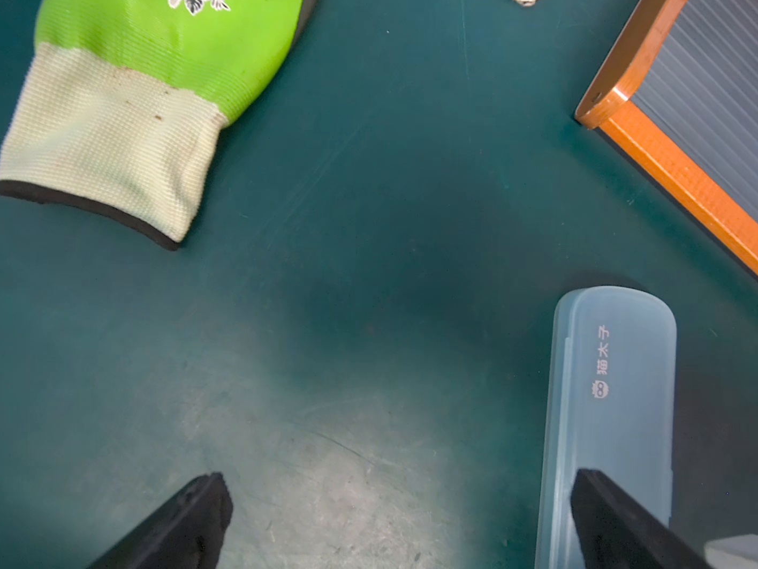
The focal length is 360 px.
Q: how far left right up down to get on the green glove located at (173, 12)
A: Move 105 mm left and 114 mm up.
Q: Side of the light blue case located at (615, 333) with respect to the end effector: left or right?
A: Pretty sure it's right.
Q: How far back from the lens is the green glove located at (173, 12)?
A: Maybe 165 mm.
Q: Tell me the along-axis distance from the gripper's tips to the light blue case located at (615, 333).
A: About 104 mm.
